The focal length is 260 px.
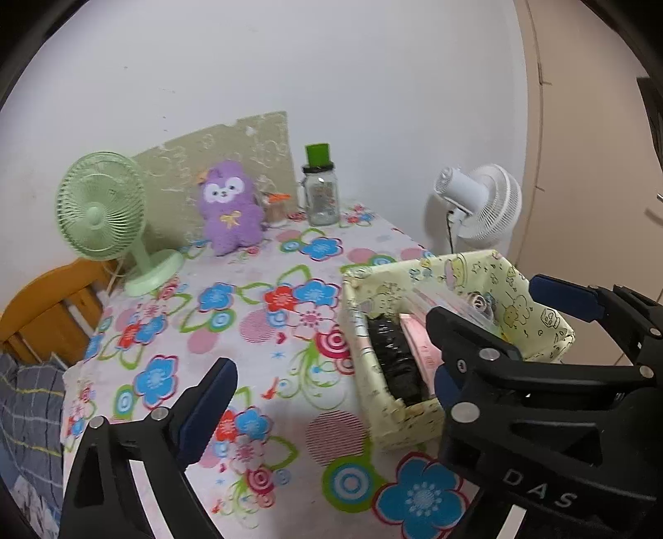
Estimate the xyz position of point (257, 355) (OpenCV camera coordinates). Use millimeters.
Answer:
(-96, 82, 303)

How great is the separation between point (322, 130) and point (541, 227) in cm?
102.5

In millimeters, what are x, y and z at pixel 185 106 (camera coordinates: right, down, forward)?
(-350, -431, 405)

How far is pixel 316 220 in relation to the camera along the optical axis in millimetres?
568

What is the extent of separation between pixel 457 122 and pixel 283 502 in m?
1.03

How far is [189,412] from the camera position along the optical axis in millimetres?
71

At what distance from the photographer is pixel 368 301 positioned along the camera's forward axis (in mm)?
257

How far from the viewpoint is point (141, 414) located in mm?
228

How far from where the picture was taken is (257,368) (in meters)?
0.29

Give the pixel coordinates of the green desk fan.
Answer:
(104,207)

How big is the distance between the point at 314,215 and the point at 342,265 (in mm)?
187

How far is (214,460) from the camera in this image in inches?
7.65

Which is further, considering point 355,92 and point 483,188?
point 483,188

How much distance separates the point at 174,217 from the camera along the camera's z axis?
54.9cm

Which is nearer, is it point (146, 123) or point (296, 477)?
point (296, 477)

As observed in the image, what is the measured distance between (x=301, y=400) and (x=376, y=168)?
0.66 meters

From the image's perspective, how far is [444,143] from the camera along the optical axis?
2.304 feet

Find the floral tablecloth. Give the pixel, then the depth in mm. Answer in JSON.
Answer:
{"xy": [232, 315], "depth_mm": 364}

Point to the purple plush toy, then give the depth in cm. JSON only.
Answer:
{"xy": [230, 207], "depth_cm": 49.1}

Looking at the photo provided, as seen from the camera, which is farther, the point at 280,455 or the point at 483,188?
the point at 483,188
